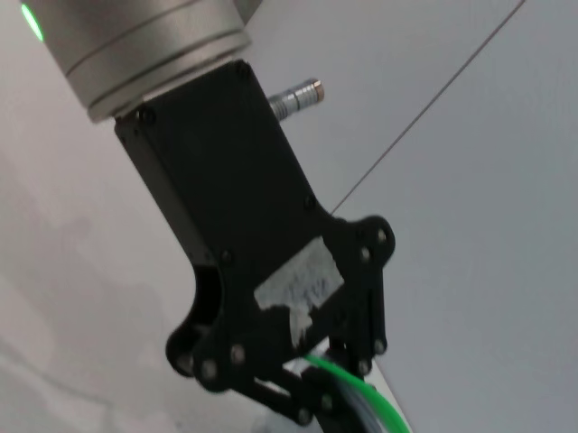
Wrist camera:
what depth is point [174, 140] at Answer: 5.1 inches
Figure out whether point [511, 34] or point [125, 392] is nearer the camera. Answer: point [125, 392]
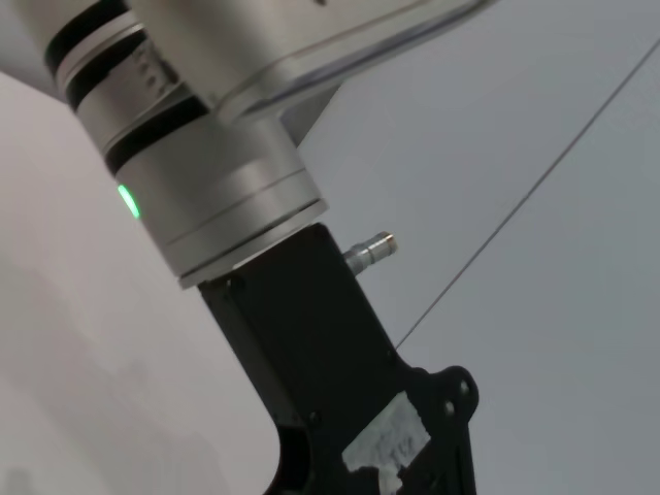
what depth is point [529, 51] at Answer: 21.0 inches
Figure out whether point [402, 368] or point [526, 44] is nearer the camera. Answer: point [402, 368]
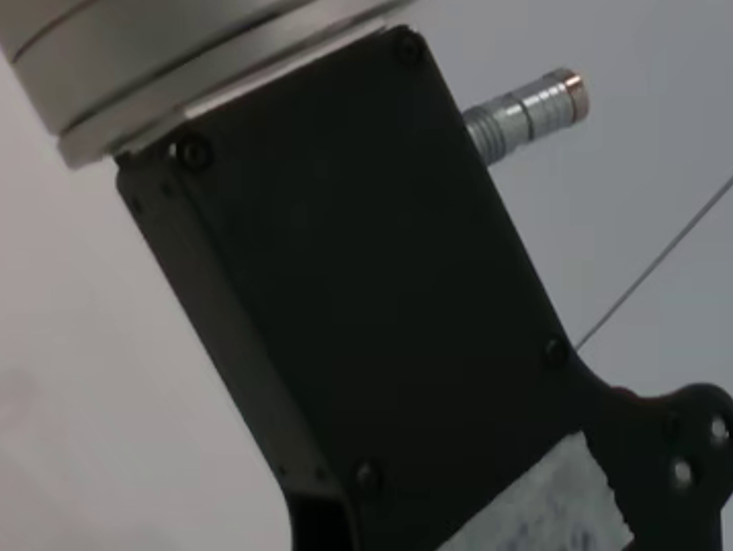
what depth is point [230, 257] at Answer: 5.1 inches
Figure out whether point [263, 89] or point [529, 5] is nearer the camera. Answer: point [263, 89]
